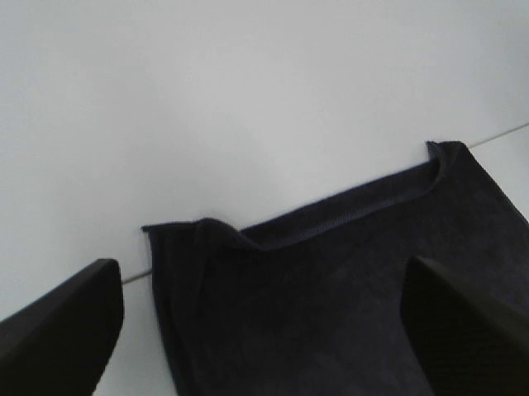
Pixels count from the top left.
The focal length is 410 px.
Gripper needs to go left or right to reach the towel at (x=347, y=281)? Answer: right
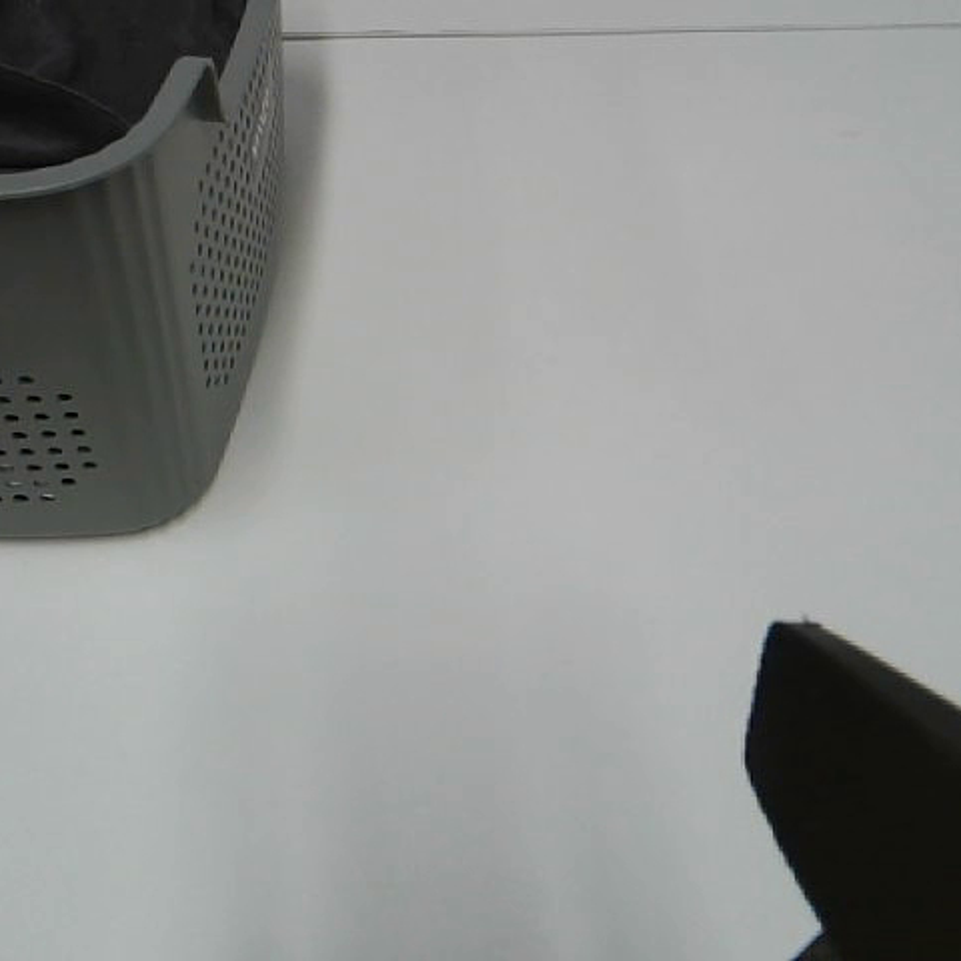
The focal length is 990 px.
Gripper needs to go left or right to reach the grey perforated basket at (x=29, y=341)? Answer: left
